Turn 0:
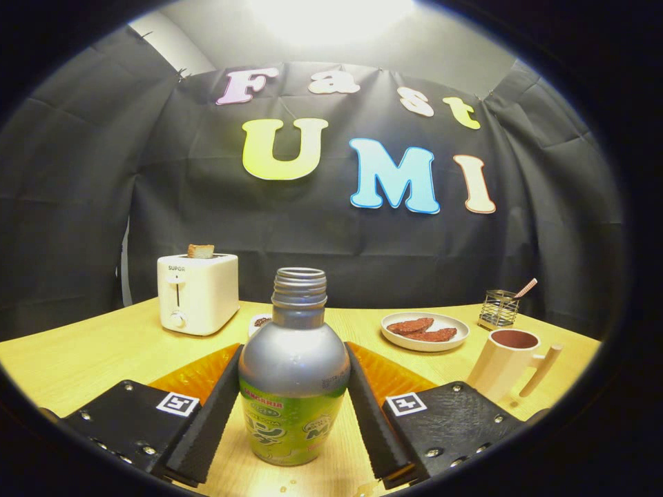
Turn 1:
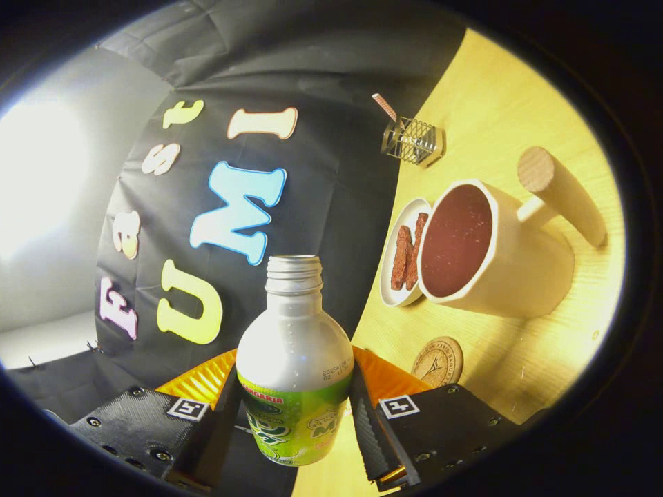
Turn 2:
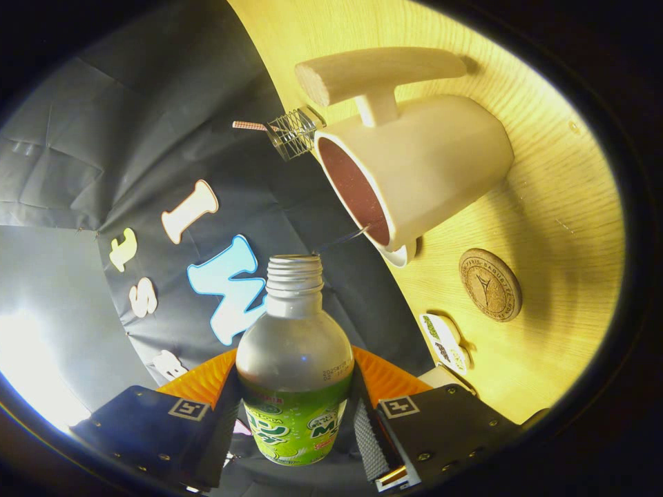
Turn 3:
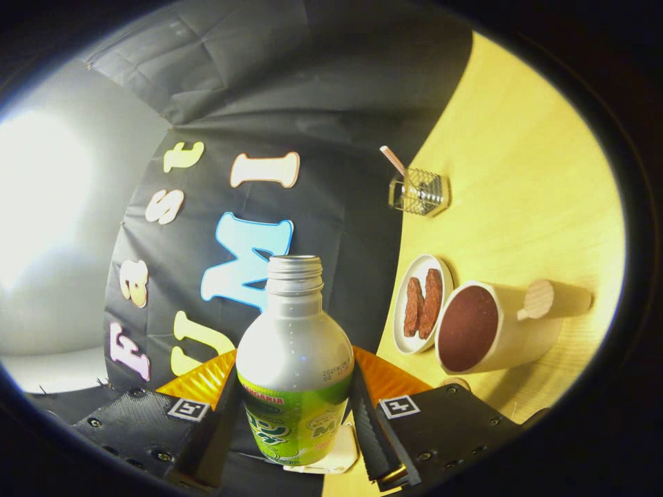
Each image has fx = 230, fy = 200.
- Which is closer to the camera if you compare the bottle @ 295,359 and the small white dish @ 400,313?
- For the bottle @ 295,359 versus the small white dish @ 400,313, closer to the camera is the bottle.
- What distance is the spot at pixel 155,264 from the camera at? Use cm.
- Relative to the camera, the spot at pixel 155,264 sits at a depth of 68.9 cm.
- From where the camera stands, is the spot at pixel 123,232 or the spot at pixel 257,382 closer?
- The spot at pixel 123,232 and the spot at pixel 257,382 differ in depth, and the closer of them is the spot at pixel 257,382.
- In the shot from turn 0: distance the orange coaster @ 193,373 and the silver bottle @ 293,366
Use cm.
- In the real scene, the orange coaster @ 193,373 and the silver bottle @ 293,366 are separated by 5.7 cm, point to point.
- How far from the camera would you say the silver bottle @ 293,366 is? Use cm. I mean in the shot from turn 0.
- The silver bottle @ 293,366 has a depth from the camera of 9.3 cm.
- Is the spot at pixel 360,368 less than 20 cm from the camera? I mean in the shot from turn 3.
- yes
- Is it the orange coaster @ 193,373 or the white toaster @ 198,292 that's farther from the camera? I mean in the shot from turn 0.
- Between the orange coaster @ 193,373 and the white toaster @ 198,292, the one lying at greater depth is the white toaster.
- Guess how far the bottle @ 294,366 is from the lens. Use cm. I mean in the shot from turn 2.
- The range from the camera to the bottle @ 294,366 is 8.7 cm.
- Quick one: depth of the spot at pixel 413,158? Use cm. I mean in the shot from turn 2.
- The range from the camera to the spot at pixel 413,158 is 8.0 cm.
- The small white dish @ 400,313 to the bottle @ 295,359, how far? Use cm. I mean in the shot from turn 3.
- The direct distance between the small white dish @ 400,313 and the bottle @ 295,359 works out to 39.6 cm.
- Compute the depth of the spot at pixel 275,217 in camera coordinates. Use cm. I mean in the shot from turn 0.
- Looking through the camera, the spot at pixel 275,217 is about 66.8 cm away.
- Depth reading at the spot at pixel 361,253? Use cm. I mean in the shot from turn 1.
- Looking through the camera, the spot at pixel 361,253 is about 63.9 cm away.
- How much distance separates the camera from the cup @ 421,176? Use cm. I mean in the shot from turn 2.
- The cup @ 421,176 is at a depth of 8.2 cm.
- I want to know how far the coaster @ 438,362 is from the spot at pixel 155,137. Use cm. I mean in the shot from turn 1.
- As the crow flies, the coaster @ 438,362 to the spot at pixel 155,137 is 126.0 cm.
